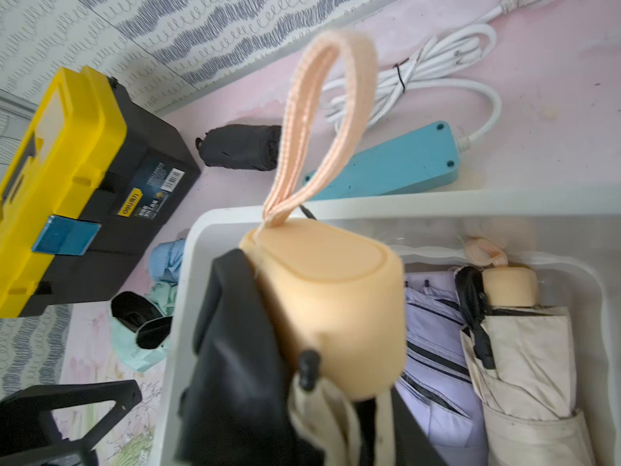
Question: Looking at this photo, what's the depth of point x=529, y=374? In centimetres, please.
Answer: approx. 15.5 centimetres

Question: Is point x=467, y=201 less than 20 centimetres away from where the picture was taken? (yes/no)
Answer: yes

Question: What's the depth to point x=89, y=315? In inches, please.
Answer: approx. 22.8 inches

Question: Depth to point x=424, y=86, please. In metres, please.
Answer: approx. 0.270 metres

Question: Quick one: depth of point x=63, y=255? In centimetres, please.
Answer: approx. 39.6 centimetres

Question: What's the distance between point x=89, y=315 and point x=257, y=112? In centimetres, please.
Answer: approx. 55.2 centimetres

